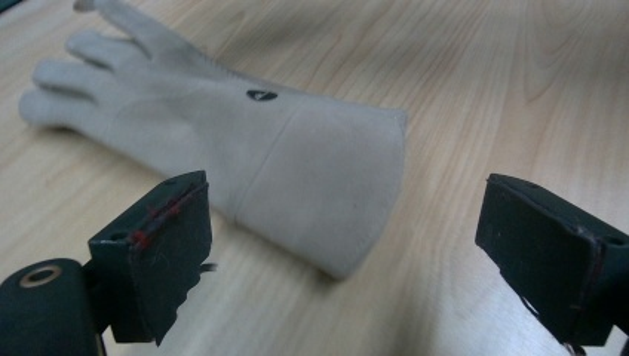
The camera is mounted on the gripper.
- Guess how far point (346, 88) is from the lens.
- approx. 203mm
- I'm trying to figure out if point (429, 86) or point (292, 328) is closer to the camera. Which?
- point (292, 328)
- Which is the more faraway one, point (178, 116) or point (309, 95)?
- point (309, 95)
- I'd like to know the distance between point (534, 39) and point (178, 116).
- approx. 225mm
